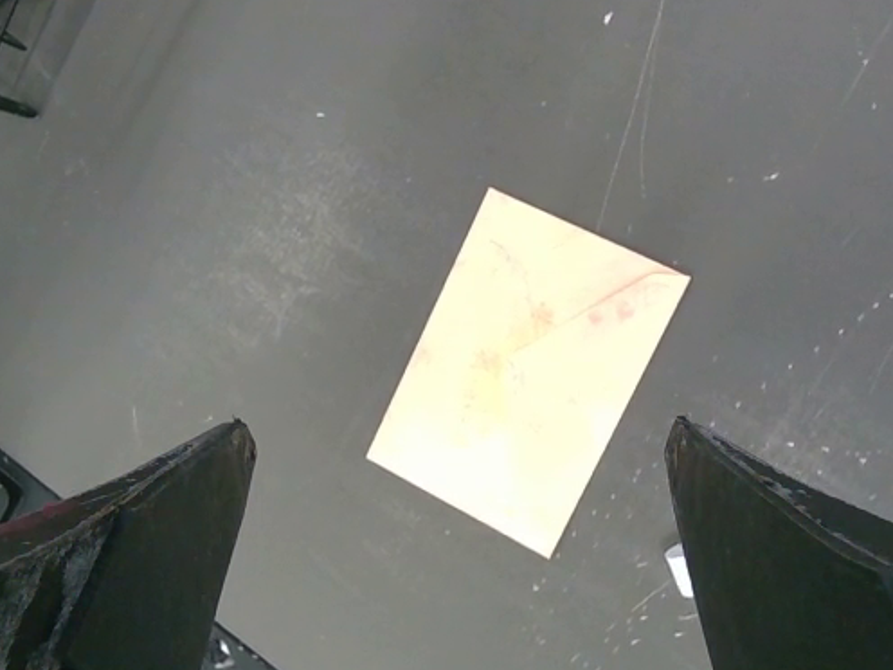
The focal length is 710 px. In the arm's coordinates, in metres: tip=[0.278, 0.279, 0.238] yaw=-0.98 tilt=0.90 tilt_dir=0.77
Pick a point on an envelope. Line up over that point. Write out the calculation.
Envelope: pixel (550, 319)
Going straight down, the gripper lands at: (560, 382)
Gap right in the image ≈ -0.005 m
Gap up in the image ≈ 0.031 m
Image right, in the arm's axes = (cos(yaw), sin(yaw)) = (cos(-0.98), sin(-0.98)) = (0.557, -0.830)
Image up, in the arm's axes = (-sin(yaw), cos(yaw)) = (0.830, 0.557)
Move = gap right · image right + gap up · image up = -0.005 · (0.557, -0.830) + 0.031 · (0.830, 0.557) = (0.023, 0.021) m
New position = tip + move = (0.278, 0.279) + (0.023, 0.021) = (0.301, 0.300) m
Length of the move = √(0.023² + 0.021²) = 0.031 m
Lined up to begin with (within 0.02 m)? 0.031 ≥ 0.02, so no
